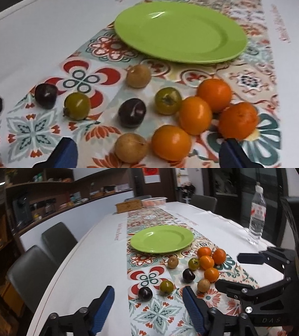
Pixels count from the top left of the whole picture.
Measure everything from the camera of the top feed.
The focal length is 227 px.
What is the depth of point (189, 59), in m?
0.28
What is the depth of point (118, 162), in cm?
18.8
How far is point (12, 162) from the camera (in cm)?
17.3
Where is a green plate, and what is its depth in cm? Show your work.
Position in the image: (181, 32)
Edge pixels: (114, 20), (246, 44)
Apparent size = √((246 - 114)² + (44 - 20)²) = 134 px
True size ≈ 21.6 cm
Distance from the camera = focal length · true size / apparent size = 227 · 21.6 / 134 = 36.6 cm
